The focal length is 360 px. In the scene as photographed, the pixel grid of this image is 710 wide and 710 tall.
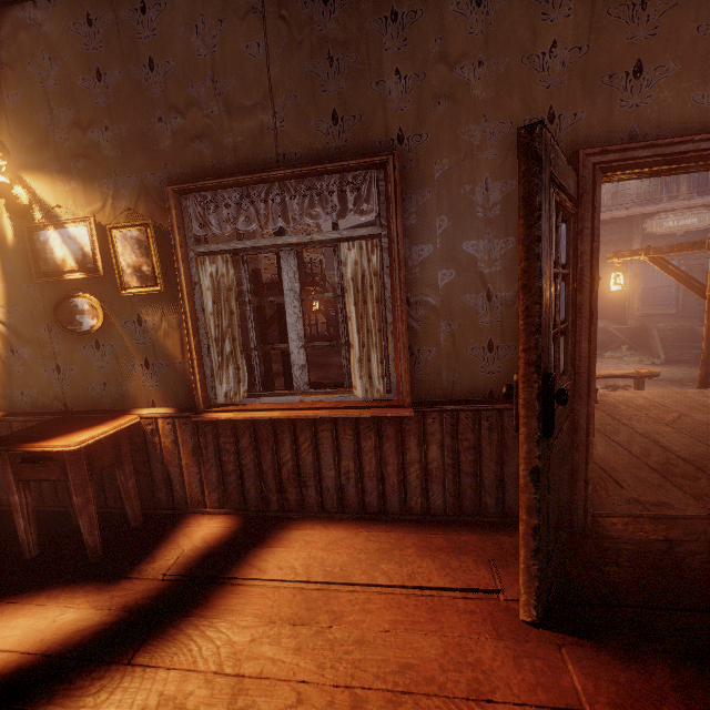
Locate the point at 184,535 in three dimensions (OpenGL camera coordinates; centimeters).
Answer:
(-123, -131, -257)

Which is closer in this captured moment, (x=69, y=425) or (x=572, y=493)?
(x=572, y=493)

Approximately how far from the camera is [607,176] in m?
2.12

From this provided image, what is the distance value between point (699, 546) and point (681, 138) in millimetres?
2317

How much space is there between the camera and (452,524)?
97.3 inches

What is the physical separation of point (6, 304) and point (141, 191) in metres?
1.51

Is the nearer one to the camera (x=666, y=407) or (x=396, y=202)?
(x=396, y=202)

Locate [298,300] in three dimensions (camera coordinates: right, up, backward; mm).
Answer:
(-390, 382, -2469)

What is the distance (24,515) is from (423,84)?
3.80m

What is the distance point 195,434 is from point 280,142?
7.08 ft

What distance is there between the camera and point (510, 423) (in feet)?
7.68

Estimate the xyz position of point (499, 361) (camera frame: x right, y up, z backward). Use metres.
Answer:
(0.95, -0.04, -2.32)

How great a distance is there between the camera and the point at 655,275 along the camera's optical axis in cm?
2319

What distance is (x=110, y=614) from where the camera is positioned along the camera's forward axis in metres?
1.94

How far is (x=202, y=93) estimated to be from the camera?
2.33 meters

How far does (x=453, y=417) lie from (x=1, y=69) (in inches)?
158

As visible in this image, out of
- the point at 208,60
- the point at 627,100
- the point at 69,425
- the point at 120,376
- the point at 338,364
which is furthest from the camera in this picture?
the point at 338,364

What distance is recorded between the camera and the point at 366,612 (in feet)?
5.98

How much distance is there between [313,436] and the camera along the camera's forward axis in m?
2.57

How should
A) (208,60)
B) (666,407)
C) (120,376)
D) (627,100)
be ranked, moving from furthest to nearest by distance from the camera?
(666,407) → (120,376) → (208,60) → (627,100)

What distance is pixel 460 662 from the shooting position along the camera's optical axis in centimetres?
154

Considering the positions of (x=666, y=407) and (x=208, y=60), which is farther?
(x=666, y=407)

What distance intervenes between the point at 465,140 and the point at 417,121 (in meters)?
0.31
